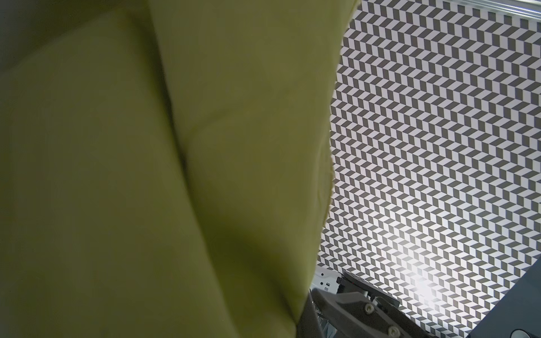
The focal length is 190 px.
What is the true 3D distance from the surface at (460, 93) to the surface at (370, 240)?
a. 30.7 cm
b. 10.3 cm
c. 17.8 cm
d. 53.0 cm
d.
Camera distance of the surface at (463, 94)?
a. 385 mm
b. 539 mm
b.
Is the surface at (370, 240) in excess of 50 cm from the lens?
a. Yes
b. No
a.
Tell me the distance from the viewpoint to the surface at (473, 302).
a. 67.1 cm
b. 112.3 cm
a.
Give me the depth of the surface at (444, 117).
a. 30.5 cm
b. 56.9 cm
b.
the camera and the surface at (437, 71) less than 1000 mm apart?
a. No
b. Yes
b.
